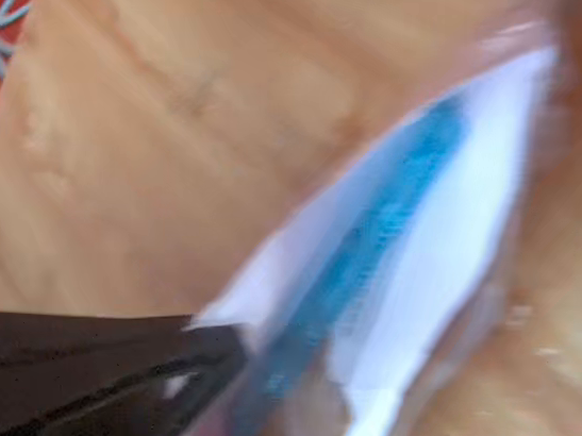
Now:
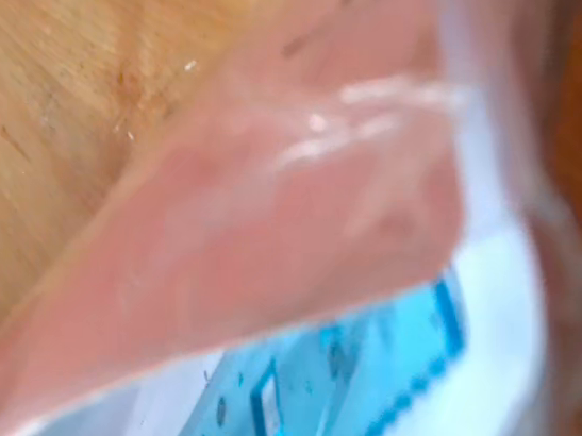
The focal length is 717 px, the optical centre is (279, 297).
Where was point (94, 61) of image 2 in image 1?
[328, 114]
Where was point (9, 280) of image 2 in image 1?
[216, 243]
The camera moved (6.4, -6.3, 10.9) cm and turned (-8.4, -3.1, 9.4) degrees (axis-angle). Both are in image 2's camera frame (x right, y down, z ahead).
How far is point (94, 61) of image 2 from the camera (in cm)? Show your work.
Match in image 1: (328, 114)
Lens distortion: small, but non-square pixels can throw off triangulation
Depth by eye ≈ 16.6 cm
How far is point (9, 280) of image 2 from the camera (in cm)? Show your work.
Match in image 1: (216, 243)
Lens distortion: small
With the camera's turn undone = (216, 243) rotated by (8.4, 3.1, -9.4) degrees = (237, 144)
Parallax in x = 237 - 9 = 228 px
Pixels from centre = 237 - 279 = -42 px
Depth = (focal length · move right - pixels from centre · move ahead) / parallax = (717 · 6.4 - (-42) · 10.9) / 228 = (4588.8 - (-457.8)) / 228 = 5046.6 / 228 = 22.1 cm
